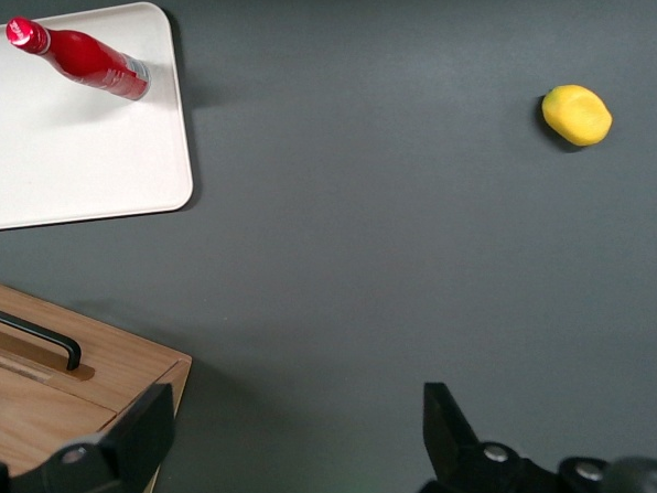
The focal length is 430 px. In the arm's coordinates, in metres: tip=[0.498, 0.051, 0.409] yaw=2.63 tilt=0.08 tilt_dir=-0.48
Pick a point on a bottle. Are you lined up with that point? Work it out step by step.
Bottle: pixel (87, 63)
Spot straight below the gripper: (340, 244)
Gap right in the image ≈ -0.251 m
Gap up in the image ≈ 0.206 m
Image right, in the arm's axes = (cos(yaw), sin(yaw)) = (cos(2.63), sin(2.63)) = (-0.872, 0.490)
Image up, in the arm's axes = (-sin(yaw), cos(yaw)) = (-0.490, -0.872)
Move = gap right × image right + gap up × image up = -0.251 × (-0.872, 0.490) + 0.206 × (-0.490, -0.872) = (0.118, -0.303) m
Goal = tip + move = (0.498, 0.051) + (0.118, -0.303) = (0.616, -0.252) m
Distance to move = √(0.118² + (-0.303)²) = 0.325 m
Lined up (within 0.02 m)? 0.325 ≥ 0.02, so no
